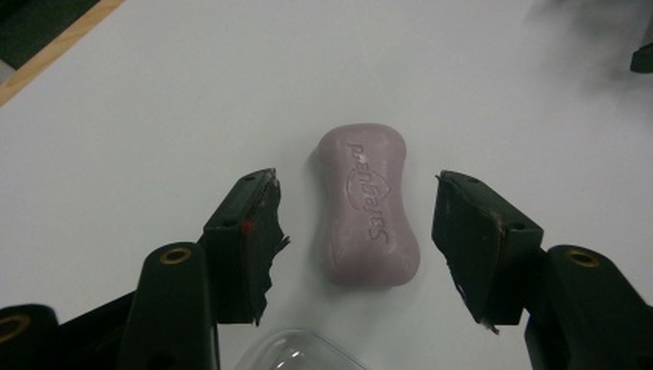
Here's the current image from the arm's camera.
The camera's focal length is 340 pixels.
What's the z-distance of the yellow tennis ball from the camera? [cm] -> I don't see the yellow tennis ball anywhere in the frame.
